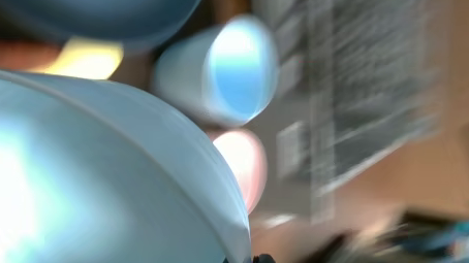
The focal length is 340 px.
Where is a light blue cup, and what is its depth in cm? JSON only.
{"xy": [235, 89], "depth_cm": 29.5}
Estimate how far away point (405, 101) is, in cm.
70.7
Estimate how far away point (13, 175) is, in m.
0.121
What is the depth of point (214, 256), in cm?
12.2
